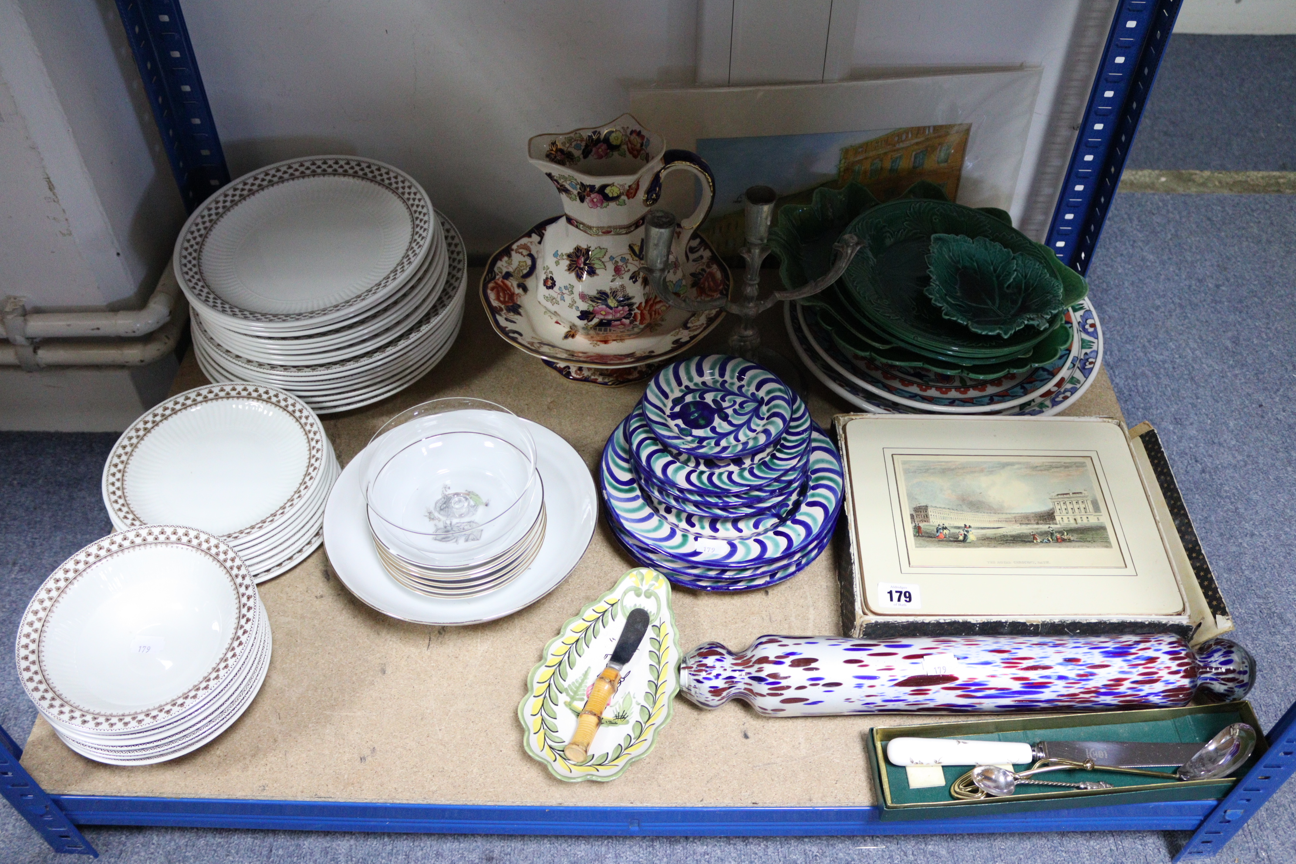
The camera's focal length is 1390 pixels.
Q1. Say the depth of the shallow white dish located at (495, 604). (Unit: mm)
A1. 1039 millimetres from the camera.

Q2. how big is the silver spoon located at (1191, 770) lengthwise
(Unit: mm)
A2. It's 218 millimetres long.

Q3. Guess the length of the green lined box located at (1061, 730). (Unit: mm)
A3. Probably 286 millimetres.

